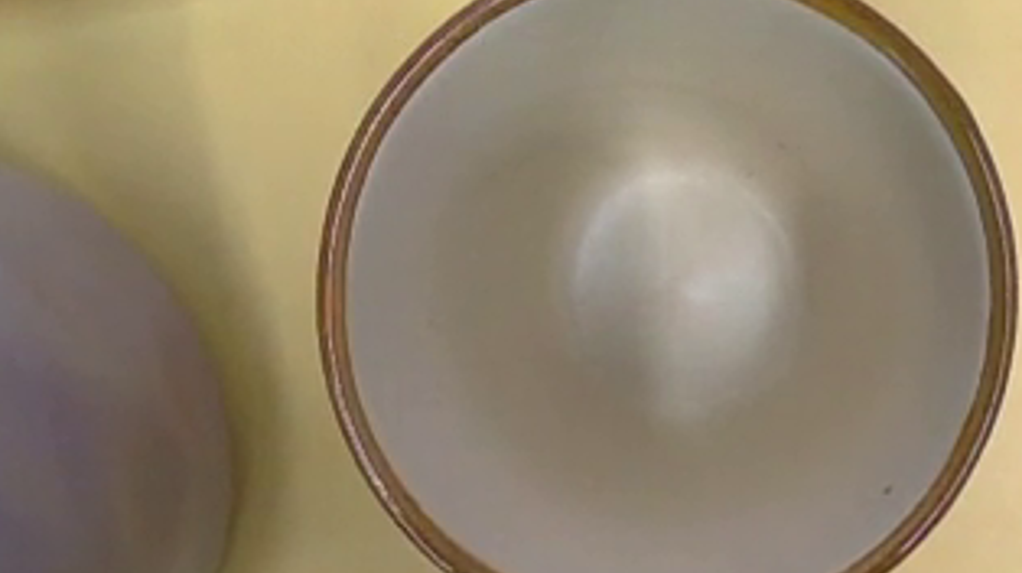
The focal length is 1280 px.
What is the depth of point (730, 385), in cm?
12.5
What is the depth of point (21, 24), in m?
0.167
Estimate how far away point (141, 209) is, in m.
0.173
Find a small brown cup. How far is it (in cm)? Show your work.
Pixel: (665, 297)
Endpoints: (329, 210), (1005, 379)
Size in pixels = √((1005 - 329)² + (379 - 210)²) = 697 px
Physical size ≈ 6.3 cm
Distance from the camera = focal length × physical size / size in pixels = 1280 × 6.3 / 697 = 11.6 cm
